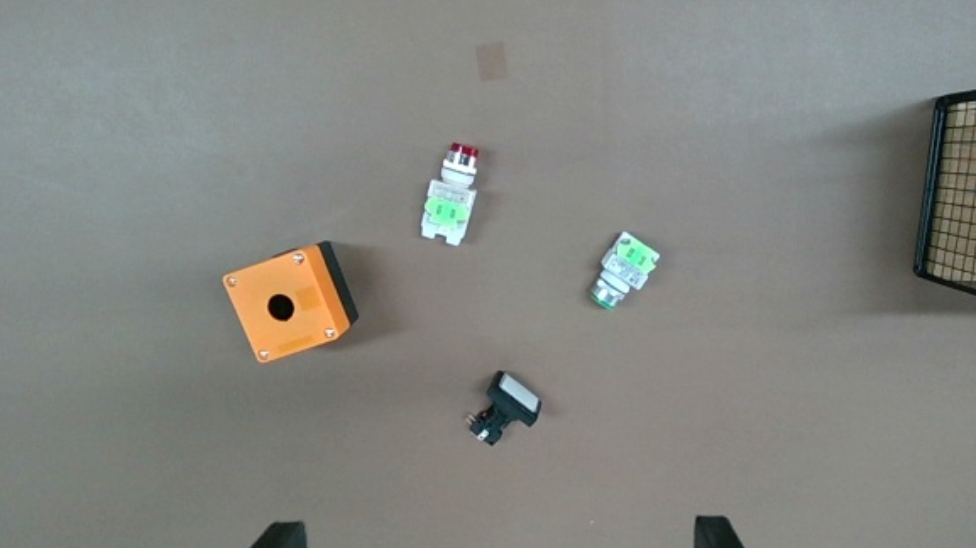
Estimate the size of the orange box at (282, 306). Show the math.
Real size ≈ 8.6 cm
Edges: (241, 321), (344, 284)
Size in pixels = √((344 - 241)² + (321 - 284)²) = 109 px
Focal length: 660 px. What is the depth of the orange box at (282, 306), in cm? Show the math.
Distance from the camera = focal length × real size / size in pixels = 660 × 8.6 / 109 = 52.1 cm
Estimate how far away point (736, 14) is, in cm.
54.0
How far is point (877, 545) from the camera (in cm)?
63.8
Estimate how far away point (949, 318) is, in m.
0.593
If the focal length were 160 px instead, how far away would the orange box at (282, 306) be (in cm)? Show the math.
Distance from the camera = focal length × real size / size in pixels = 160 × 8.6 / 109 = 12.6 cm
